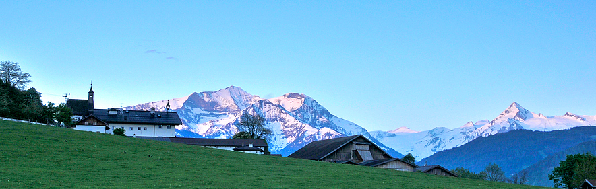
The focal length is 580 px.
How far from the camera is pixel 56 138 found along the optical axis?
56.7 meters

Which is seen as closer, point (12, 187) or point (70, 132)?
point (12, 187)

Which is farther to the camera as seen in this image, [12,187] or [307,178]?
[307,178]

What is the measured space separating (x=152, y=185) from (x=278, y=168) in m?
16.7

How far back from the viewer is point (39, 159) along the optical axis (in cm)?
4425

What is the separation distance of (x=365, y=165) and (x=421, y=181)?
3044 cm

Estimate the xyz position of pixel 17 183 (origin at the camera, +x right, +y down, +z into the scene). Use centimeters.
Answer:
(-1593, 509, 3249)

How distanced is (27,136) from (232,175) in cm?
2526

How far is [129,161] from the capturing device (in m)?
46.9

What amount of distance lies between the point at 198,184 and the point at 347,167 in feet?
73.1

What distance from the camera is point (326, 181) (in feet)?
140

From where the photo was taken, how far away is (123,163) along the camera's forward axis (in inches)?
1788

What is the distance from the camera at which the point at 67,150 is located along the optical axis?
1953 inches

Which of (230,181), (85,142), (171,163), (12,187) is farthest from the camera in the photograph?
(85,142)

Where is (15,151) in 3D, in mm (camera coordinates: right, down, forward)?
(-23065, 4685, 46807)

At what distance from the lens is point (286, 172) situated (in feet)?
156

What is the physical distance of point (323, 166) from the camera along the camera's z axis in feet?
180

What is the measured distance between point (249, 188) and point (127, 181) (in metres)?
7.82

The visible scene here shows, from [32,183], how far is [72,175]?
4.60 m

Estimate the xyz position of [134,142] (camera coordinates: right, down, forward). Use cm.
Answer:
(-1790, 524, 6285)

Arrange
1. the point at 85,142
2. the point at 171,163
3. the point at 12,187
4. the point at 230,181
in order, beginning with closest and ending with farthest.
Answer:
the point at 12,187
the point at 230,181
the point at 171,163
the point at 85,142

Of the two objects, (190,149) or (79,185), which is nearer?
(79,185)

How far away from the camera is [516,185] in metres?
49.9
